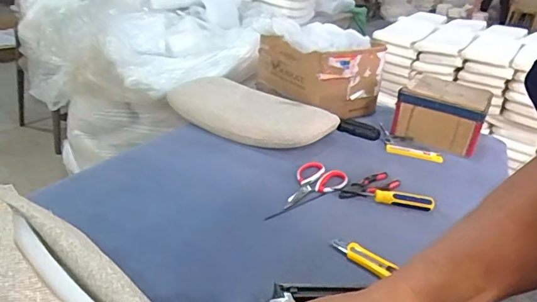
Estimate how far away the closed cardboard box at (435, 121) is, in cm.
119.9
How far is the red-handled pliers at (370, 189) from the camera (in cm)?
94.1
